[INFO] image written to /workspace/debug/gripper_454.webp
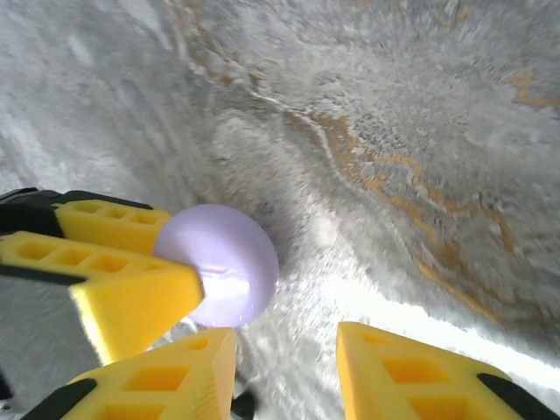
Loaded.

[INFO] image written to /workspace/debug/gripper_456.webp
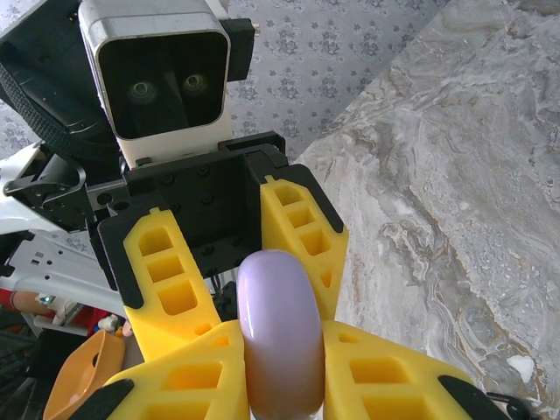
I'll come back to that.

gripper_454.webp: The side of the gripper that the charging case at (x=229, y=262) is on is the left.
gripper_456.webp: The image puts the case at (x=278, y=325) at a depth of 8 centimetres.
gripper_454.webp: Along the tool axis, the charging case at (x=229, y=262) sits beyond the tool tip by 3 centimetres.
